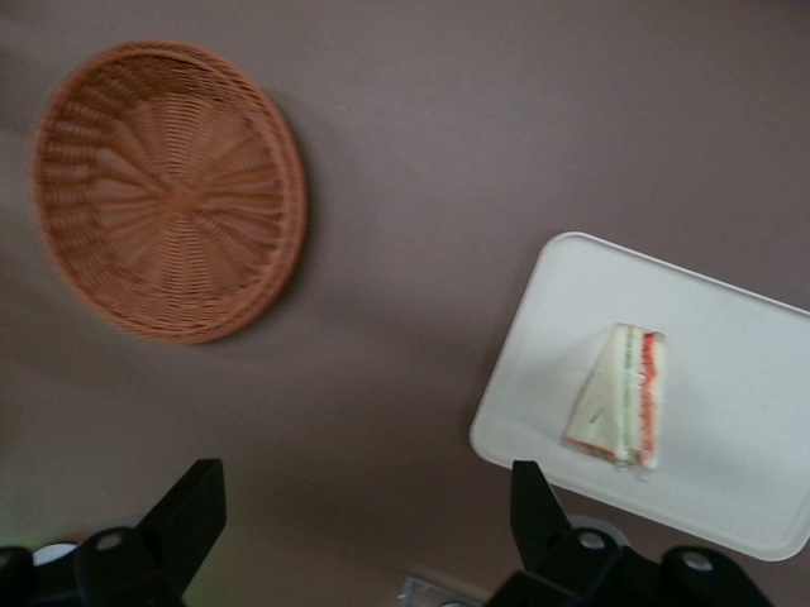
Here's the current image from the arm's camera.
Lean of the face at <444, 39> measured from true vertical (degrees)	90
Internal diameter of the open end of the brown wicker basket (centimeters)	27.2
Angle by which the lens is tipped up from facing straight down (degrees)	12
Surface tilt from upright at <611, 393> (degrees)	7
